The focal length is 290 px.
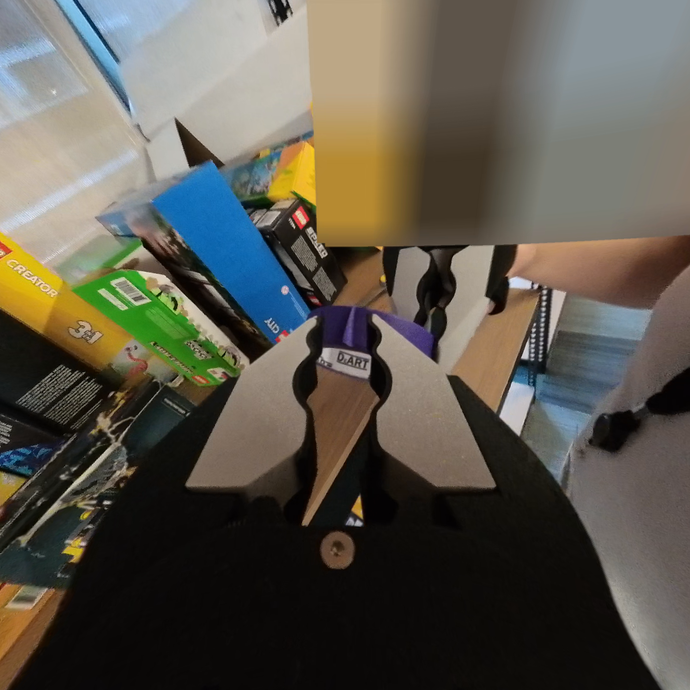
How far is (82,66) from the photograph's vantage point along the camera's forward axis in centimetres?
52.1

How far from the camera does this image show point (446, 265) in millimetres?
228

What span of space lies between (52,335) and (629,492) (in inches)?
23.19

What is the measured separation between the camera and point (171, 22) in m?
0.46

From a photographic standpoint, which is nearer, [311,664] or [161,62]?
[311,664]

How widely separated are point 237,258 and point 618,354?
1.74 meters

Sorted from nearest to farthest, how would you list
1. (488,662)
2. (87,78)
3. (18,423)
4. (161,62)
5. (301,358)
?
1. (488,662)
2. (301,358)
3. (18,423)
4. (161,62)
5. (87,78)

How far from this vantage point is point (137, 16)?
1.915 feet

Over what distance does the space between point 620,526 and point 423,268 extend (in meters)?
0.24

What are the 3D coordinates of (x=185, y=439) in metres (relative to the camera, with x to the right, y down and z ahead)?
(-0.040, 0.024, 0.075)

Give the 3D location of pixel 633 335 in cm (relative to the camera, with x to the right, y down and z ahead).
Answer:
(136.8, -4.8, 138.9)

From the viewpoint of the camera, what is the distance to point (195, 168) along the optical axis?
0.29 meters

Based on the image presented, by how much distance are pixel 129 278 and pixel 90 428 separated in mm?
152

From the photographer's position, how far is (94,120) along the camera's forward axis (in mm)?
553

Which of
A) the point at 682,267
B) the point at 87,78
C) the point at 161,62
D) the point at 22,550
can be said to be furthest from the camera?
the point at 87,78

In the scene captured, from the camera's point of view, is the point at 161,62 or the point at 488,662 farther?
the point at 161,62

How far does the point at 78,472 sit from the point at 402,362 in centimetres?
19.9

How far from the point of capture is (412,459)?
69mm

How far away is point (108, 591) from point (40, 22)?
0.84 meters

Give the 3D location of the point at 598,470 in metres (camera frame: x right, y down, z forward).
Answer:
(0.215, 0.106, 0.249)

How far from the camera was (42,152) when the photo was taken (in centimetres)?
52.1

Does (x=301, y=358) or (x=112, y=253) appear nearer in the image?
(x=301, y=358)

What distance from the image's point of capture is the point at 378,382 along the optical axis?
0.11m
